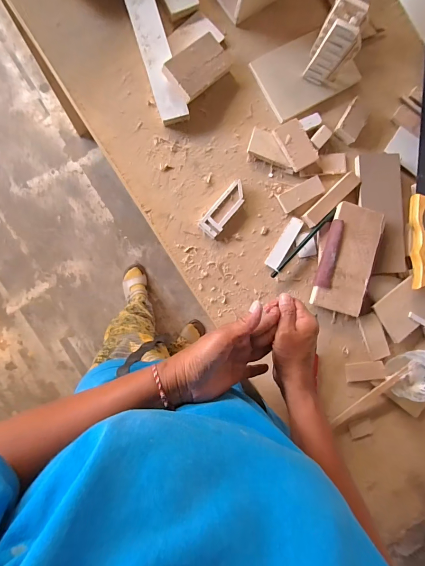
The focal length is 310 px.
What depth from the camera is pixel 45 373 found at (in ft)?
3.950

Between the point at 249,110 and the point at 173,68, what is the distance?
121mm

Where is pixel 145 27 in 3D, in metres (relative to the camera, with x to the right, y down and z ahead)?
(-0.090, -0.347, 0.420)

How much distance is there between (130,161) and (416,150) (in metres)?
0.432

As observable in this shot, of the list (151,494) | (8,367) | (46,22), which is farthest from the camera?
(8,367)

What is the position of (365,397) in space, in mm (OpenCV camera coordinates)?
(232, 173, 467)

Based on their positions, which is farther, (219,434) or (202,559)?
(219,434)

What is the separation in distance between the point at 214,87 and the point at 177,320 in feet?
3.049

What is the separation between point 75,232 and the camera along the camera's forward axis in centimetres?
123.1

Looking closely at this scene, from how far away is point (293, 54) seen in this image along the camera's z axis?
0.457 meters

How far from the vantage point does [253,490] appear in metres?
0.215

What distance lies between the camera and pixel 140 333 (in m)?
0.661

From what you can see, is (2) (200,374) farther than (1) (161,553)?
Yes

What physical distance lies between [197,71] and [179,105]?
0.160ft

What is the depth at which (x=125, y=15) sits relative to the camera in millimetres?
431

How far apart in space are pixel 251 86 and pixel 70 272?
0.998 metres

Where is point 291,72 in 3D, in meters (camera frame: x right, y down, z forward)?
(0.118, -0.312, 0.459)

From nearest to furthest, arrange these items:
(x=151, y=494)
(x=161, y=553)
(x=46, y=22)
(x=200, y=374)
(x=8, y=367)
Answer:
(x=161, y=553) → (x=151, y=494) → (x=200, y=374) → (x=46, y=22) → (x=8, y=367)

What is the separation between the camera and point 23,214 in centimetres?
120.6

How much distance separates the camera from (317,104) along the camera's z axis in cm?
46.3

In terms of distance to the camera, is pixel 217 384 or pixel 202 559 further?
pixel 217 384

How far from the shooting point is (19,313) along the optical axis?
3.918ft

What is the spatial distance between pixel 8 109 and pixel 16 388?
3.535 feet
